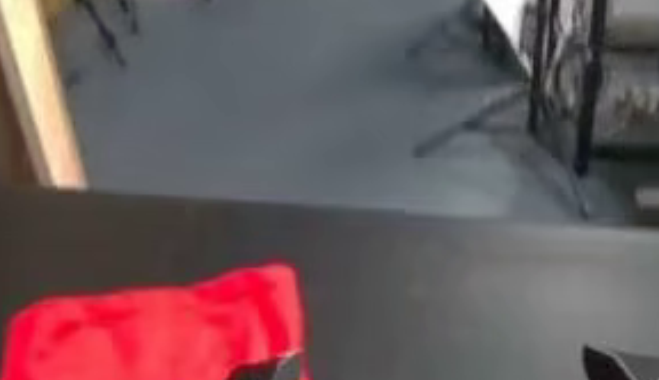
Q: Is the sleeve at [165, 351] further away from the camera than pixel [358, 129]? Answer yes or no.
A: no
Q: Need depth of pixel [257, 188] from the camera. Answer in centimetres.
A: I'd say 224.7 centimetres.
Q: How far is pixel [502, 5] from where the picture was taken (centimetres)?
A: Maybe 293.3 centimetres.
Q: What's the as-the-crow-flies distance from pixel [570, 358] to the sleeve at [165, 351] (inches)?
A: They're about 7.6 inches apart.
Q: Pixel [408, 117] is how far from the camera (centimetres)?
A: Roughly 265.1 centimetres.
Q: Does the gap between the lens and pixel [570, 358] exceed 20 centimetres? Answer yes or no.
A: yes
